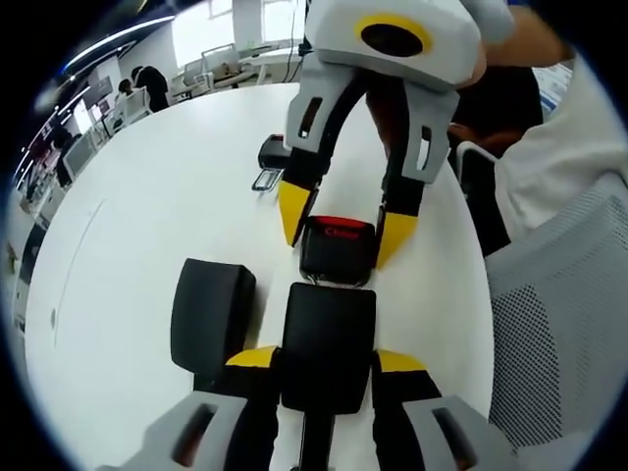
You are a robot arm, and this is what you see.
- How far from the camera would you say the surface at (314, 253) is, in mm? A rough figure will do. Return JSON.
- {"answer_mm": 132}
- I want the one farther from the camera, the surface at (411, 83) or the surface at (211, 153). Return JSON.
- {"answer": "surface at (211, 153)"}
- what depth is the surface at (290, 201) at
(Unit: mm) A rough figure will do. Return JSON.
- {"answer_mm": 131}
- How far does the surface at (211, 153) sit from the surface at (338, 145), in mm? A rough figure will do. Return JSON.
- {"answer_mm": 163}
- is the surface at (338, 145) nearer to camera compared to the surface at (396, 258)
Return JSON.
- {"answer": false}
